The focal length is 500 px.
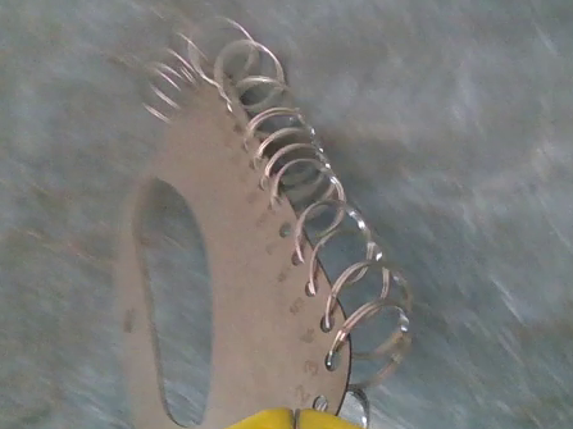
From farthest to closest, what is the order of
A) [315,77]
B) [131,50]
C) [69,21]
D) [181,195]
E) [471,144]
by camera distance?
[69,21] > [131,50] > [181,195] > [315,77] > [471,144]

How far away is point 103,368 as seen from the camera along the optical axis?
9.53 inches

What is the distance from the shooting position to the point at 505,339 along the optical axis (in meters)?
0.12

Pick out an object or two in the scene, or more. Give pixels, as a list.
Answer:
- keyring [231,304]

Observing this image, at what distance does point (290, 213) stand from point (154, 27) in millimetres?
121

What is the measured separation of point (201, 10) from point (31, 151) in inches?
6.00

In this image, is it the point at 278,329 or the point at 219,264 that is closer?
the point at 278,329

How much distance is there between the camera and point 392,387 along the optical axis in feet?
0.47

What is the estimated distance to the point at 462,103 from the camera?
0.446 ft

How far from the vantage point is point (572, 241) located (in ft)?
0.38

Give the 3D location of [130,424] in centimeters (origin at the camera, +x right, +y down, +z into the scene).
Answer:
(-7.2, 9.7, 22.7)

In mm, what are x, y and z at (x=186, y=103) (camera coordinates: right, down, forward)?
(-41, -45, 209)

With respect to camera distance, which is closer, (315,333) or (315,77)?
(315,333)

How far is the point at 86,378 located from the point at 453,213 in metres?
0.20

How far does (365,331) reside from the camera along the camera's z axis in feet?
0.49

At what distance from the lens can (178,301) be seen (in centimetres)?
20.7

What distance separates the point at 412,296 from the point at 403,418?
3.6 centimetres

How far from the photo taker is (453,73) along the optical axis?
0.14m
